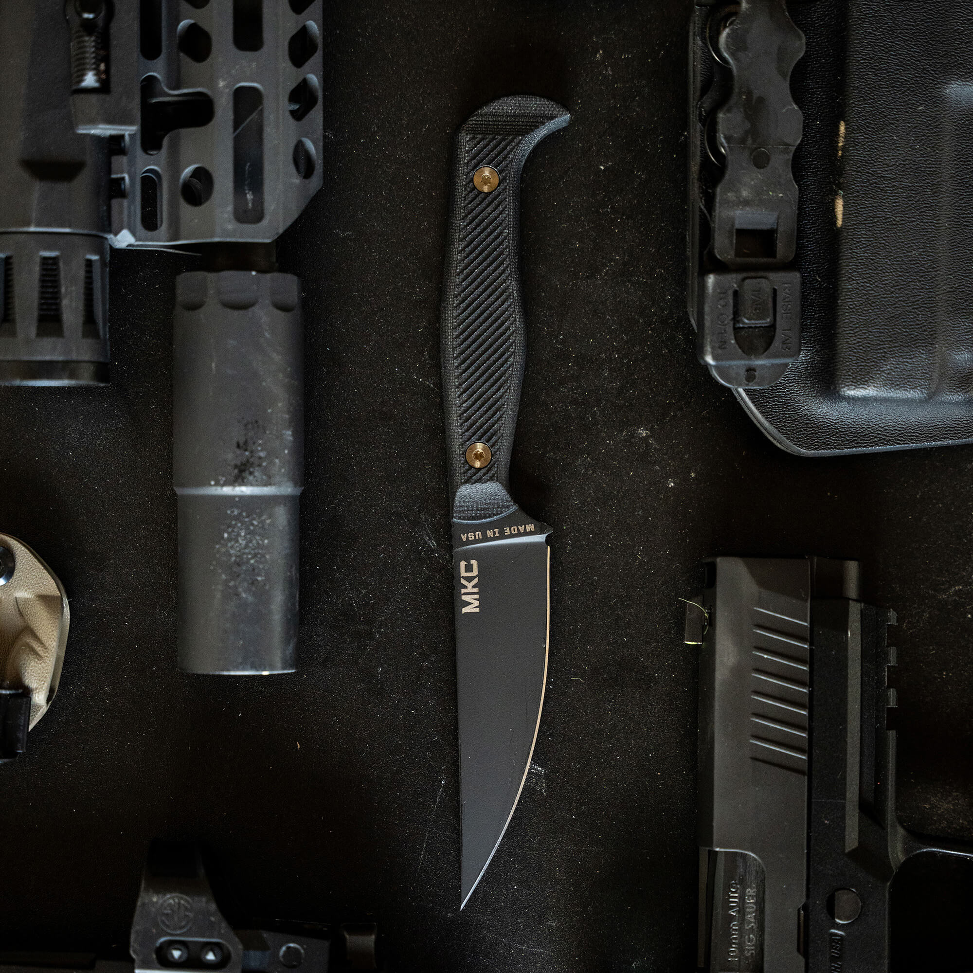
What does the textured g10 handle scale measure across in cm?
1.8 cm.
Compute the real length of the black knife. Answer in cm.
19.3 cm.
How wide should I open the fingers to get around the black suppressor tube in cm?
2.9 cm.
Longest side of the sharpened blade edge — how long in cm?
9.2 cm.
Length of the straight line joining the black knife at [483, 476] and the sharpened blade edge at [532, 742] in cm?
6.7 cm.
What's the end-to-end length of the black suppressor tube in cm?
9.2 cm.
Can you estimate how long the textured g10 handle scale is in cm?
10.2 cm.
